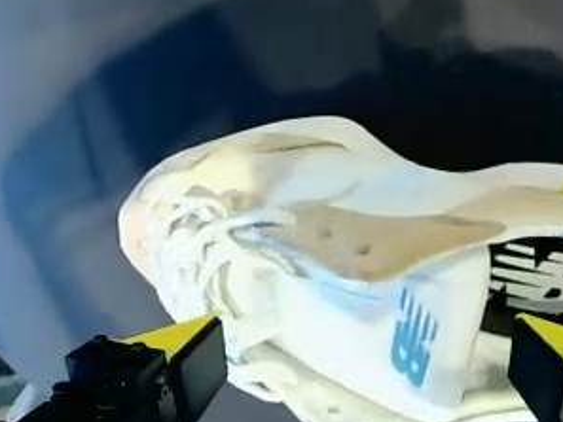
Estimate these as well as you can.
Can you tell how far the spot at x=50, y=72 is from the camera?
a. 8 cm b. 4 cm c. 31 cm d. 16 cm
c
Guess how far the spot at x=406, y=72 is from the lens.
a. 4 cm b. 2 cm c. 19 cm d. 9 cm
c
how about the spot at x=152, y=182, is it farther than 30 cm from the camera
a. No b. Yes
a
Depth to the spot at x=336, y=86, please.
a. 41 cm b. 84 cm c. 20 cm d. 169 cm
c
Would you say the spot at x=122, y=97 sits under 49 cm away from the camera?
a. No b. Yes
b
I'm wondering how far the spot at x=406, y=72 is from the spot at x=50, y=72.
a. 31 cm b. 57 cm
a
